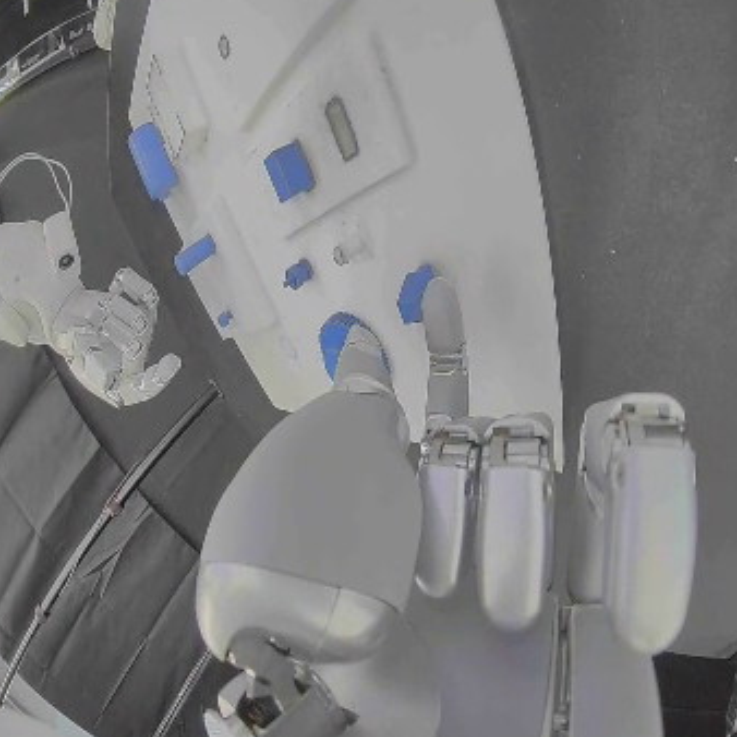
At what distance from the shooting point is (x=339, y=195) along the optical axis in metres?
0.15

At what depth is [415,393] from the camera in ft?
0.68

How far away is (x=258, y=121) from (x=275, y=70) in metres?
0.04

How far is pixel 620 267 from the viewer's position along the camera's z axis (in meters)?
0.09

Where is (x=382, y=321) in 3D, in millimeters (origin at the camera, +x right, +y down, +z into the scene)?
(9, -24, 190)

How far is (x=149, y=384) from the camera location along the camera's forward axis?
9.90 inches

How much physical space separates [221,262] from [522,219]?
0.26 meters

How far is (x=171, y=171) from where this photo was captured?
0.24 m

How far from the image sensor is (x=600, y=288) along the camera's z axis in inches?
3.91

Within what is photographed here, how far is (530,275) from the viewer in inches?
4.45

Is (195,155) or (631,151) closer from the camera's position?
(631,151)

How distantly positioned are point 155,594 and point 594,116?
4.474 ft

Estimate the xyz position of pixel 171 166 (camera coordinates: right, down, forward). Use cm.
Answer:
(-19.8, -16.0, 23.9)

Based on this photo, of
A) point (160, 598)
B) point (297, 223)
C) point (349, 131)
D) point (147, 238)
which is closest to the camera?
point (349, 131)

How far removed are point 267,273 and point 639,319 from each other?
26.0 cm

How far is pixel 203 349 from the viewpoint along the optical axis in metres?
0.57

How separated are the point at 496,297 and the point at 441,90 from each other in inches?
3.01

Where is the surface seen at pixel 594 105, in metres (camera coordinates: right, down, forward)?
(0.075, -0.075, 0.069)

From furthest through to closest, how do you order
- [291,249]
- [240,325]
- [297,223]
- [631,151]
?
[240,325]
[291,249]
[297,223]
[631,151]

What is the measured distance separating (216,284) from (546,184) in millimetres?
303

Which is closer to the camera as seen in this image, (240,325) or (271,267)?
(271,267)

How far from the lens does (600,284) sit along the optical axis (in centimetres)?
9.8

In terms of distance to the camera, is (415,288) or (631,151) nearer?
(631,151)
